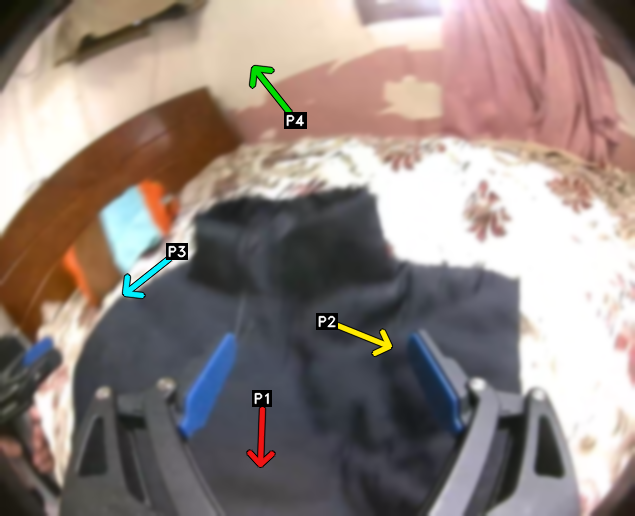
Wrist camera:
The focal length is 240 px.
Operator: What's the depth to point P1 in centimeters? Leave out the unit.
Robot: 14.7
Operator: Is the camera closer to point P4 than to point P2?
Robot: no
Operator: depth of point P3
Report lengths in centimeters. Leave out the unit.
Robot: 54.8
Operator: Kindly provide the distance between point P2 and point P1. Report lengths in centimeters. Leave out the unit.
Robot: 14.9
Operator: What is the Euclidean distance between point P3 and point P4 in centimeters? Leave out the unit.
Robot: 107.9
